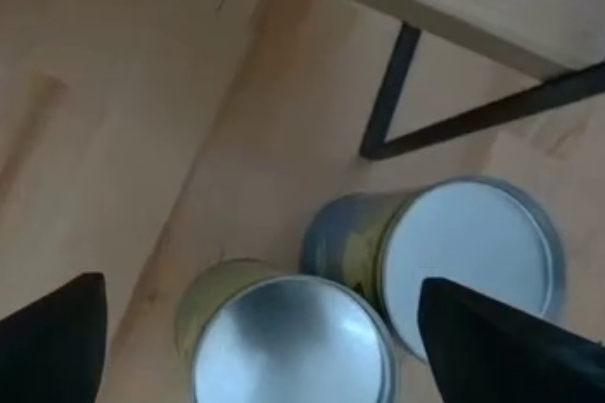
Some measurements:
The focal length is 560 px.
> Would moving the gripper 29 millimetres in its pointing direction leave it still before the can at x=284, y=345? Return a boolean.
true
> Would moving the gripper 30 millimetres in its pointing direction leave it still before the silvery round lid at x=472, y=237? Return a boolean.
true
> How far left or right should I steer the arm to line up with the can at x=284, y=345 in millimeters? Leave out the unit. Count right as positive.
+9
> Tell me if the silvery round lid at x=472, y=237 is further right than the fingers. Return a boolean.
true
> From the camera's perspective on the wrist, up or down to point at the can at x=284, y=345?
down
